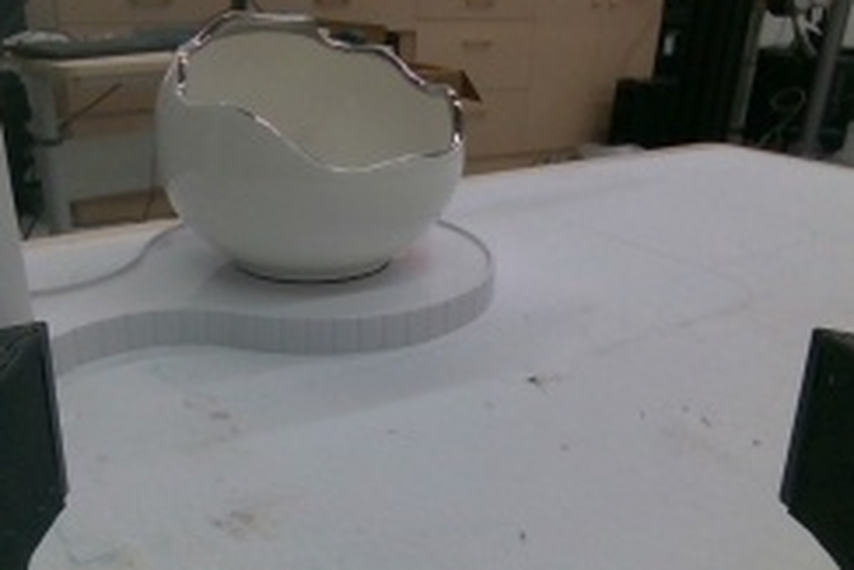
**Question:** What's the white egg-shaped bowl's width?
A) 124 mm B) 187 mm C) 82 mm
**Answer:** A)

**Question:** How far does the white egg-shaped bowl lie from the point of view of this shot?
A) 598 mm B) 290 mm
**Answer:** B)

